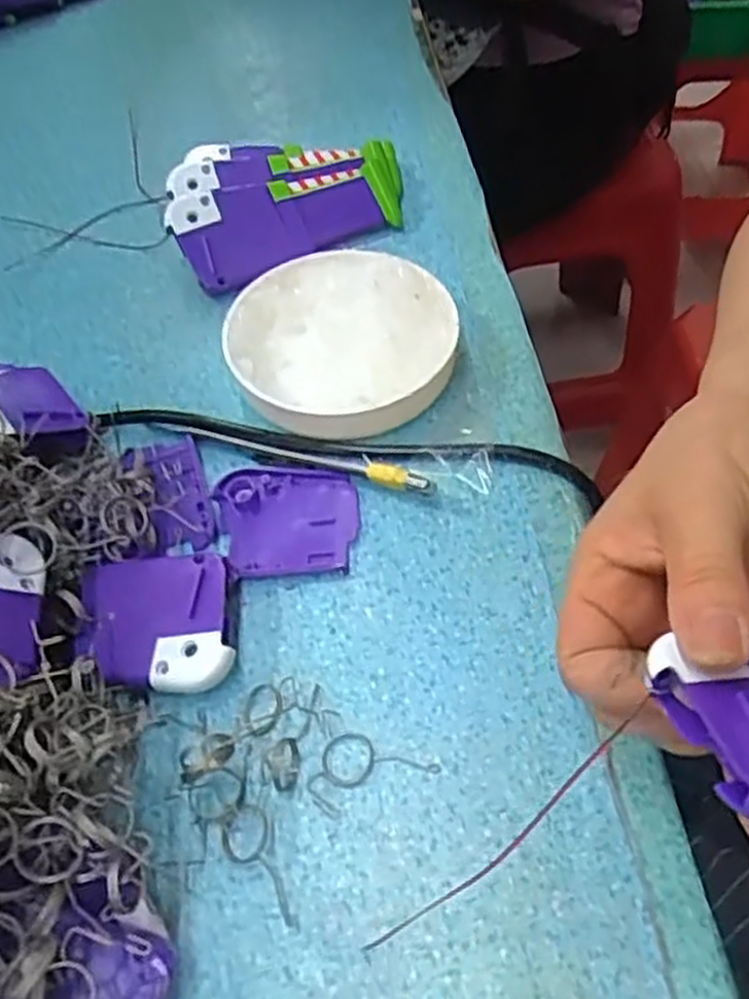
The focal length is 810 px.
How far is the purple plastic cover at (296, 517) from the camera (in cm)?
34.1
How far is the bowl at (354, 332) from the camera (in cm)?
38.3
